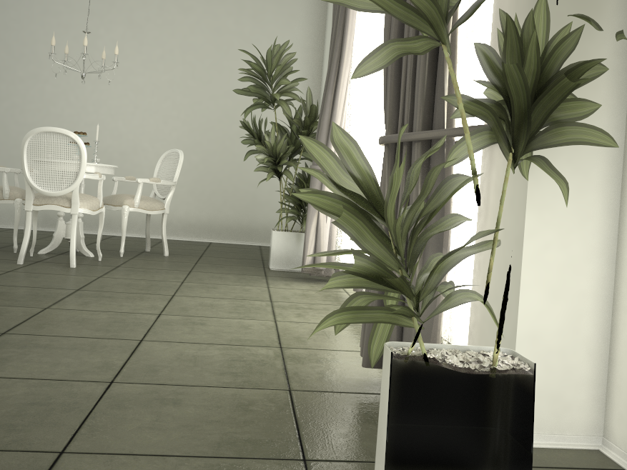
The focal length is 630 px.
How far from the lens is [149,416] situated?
1933 mm

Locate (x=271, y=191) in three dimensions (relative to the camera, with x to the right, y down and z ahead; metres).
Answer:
(-0.55, -0.57, 8.20)

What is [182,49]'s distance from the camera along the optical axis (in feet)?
26.1

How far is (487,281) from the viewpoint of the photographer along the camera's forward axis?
1.48 meters

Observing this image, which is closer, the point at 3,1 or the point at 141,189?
the point at 141,189

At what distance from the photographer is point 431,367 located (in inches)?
62.7

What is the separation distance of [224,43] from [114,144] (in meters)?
1.91

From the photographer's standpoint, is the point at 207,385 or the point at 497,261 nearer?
the point at 497,261

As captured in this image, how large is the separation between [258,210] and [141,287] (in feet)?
13.3

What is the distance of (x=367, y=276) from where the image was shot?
1.51 m

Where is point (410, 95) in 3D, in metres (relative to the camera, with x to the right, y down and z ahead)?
(0.36, -0.52, 2.32)

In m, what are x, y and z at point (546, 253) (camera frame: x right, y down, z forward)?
(0.71, 0.06, 1.92)

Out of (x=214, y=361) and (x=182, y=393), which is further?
(x=214, y=361)

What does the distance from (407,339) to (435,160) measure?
0.65 meters

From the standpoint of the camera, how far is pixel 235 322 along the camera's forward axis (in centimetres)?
336

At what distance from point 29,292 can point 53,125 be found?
4719 millimetres

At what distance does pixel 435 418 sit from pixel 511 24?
101 centimetres

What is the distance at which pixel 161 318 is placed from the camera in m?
3.31

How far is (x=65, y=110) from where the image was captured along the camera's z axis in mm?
7856

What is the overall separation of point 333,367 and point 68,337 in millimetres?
1159

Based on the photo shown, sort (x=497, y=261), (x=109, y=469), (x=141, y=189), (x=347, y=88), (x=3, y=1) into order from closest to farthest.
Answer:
(x=109, y=469) < (x=497, y=261) < (x=347, y=88) < (x=141, y=189) < (x=3, y=1)

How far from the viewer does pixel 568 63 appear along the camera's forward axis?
74.2 inches

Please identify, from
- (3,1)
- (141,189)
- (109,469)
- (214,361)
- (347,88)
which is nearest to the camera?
(109,469)
